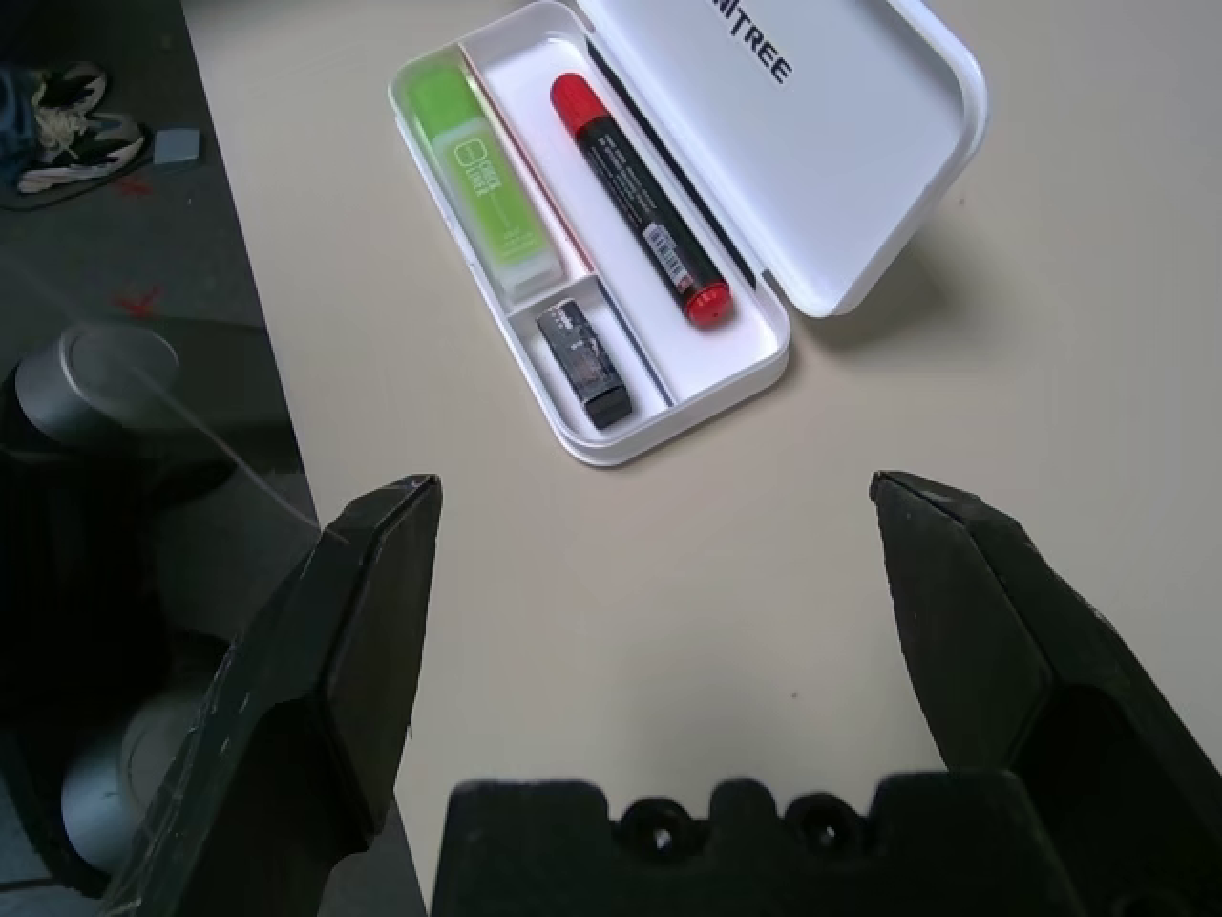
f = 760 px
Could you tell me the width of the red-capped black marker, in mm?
roughly 16 millimeters
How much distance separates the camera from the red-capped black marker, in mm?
roughly 252 millimeters
